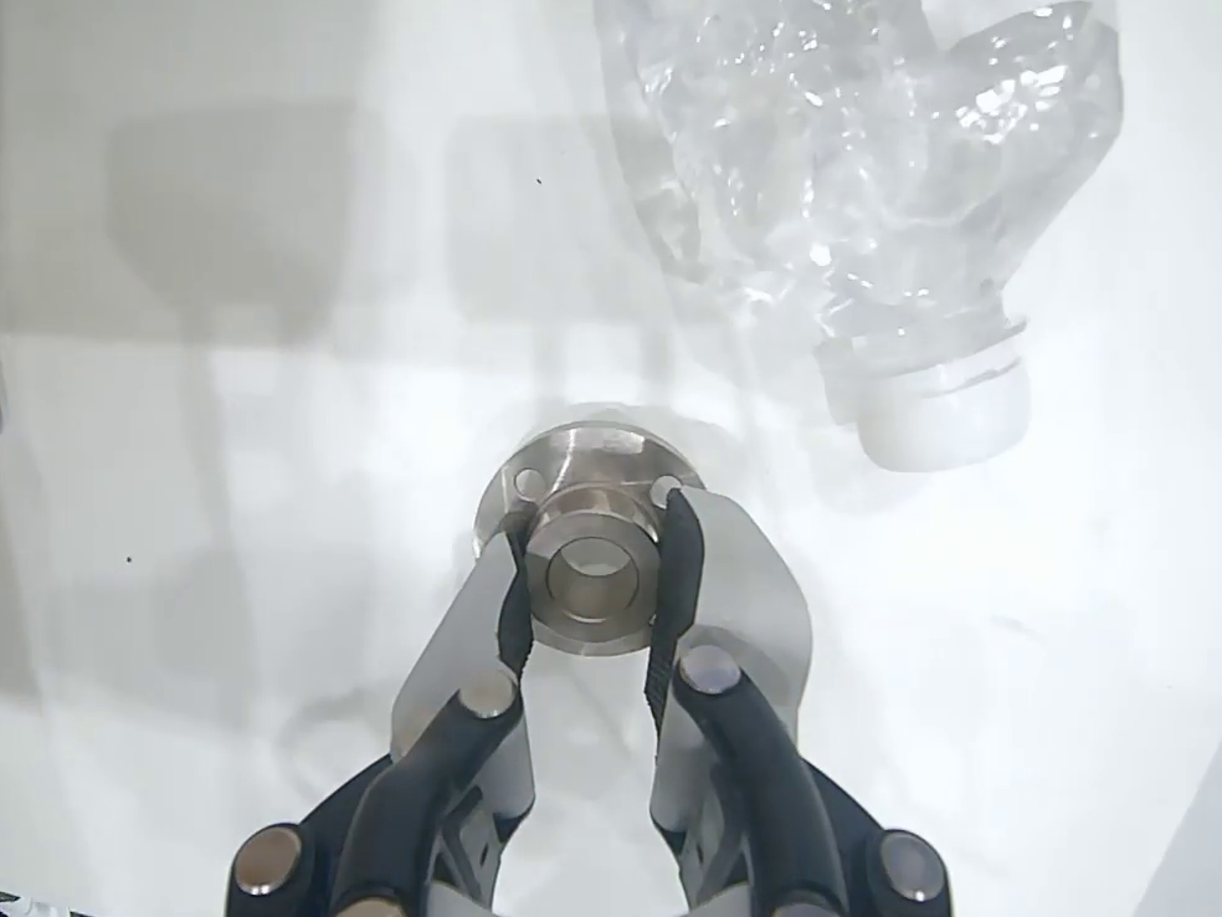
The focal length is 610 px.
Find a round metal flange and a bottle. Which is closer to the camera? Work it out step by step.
Round metal flange: pixel (584, 493), depth ≈ 12.4 cm
Bottle: pixel (871, 51), depth ≈ 9.4 cm
Depths: 9.4 < 12.4
Closer: bottle
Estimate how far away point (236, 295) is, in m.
0.153
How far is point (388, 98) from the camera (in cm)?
13.7
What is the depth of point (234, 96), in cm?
13.9
